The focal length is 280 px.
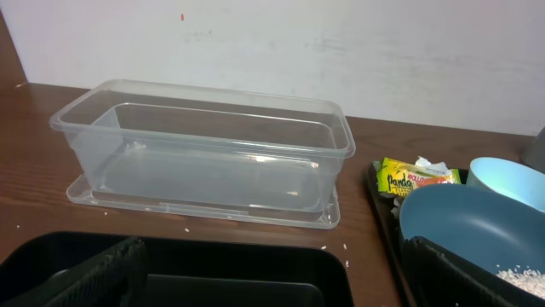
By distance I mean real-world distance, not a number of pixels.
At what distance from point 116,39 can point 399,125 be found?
0.62 meters

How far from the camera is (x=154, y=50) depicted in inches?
21.84

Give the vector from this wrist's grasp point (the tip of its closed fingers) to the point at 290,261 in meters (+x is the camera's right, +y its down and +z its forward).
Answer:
(0.016, 0.062, 0.151)

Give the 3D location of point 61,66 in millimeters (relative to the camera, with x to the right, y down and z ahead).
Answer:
(-449, -184, 578)

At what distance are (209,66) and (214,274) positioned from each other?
1.426 ft

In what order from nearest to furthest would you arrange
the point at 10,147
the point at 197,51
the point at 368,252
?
the point at 368,252
the point at 10,147
the point at 197,51

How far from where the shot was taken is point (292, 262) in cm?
24.7

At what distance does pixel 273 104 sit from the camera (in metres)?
0.38

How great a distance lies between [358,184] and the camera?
0.41m

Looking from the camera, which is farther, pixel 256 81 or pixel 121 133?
pixel 256 81

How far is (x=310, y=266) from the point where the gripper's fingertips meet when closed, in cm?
17.1

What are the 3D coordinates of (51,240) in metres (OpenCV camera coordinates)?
(-0.191, 0.074, 0.235)

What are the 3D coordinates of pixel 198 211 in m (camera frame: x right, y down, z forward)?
(-0.089, 0.068, 0.328)

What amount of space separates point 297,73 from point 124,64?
1.181ft

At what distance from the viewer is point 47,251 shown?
0.24 metres

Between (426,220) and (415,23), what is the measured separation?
15.32 inches

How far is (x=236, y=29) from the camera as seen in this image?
530 millimetres

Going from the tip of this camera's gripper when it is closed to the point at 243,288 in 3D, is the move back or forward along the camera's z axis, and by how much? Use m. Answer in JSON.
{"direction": "forward", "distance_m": 0.158}

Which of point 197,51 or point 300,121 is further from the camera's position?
point 197,51

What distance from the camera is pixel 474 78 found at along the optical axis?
56.9 centimetres

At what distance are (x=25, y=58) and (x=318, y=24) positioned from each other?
1.980 feet

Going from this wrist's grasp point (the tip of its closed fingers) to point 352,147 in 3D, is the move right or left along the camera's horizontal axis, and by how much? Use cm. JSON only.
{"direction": "right", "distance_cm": 8.4}

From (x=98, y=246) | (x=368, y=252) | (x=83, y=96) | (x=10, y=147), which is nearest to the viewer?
(x=98, y=246)

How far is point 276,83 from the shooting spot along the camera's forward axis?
0.58m

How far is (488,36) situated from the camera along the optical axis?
0.53m

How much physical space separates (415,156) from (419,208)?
0.21 m

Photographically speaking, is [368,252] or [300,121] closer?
[368,252]
